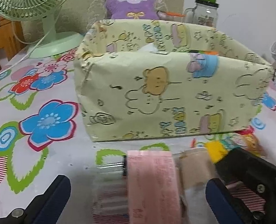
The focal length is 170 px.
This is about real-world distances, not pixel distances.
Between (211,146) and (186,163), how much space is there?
0.03 m

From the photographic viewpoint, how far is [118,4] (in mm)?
399

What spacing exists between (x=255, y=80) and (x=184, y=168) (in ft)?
0.36

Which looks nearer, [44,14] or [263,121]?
[263,121]

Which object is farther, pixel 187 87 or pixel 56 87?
pixel 56 87

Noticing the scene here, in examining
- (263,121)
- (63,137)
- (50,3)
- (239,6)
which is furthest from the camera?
(239,6)

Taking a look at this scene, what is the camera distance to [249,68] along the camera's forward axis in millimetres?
132

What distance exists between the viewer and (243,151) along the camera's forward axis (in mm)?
92

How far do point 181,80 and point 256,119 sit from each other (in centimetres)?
17.3

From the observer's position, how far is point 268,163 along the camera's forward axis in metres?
0.07

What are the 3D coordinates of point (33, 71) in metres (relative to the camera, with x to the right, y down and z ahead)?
(-0.220, -0.091, 0.315)

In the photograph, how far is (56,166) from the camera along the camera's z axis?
154 millimetres

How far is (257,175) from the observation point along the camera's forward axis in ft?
0.24

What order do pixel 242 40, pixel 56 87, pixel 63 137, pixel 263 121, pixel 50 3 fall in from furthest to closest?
pixel 242 40, pixel 50 3, pixel 56 87, pixel 263 121, pixel 63 137

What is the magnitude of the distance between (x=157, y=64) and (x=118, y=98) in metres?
0.04

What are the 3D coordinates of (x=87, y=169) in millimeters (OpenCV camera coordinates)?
(-48, 54, 155)

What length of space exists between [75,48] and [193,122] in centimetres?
36.3

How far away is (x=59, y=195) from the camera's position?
0.281ft

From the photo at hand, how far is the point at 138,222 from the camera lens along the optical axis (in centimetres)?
10.5

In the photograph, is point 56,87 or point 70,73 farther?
point 70,73

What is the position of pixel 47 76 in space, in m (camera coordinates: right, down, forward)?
(-0.170, -0.071, 0.294)

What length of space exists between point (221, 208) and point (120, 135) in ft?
0.38

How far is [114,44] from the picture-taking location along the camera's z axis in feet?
0.81
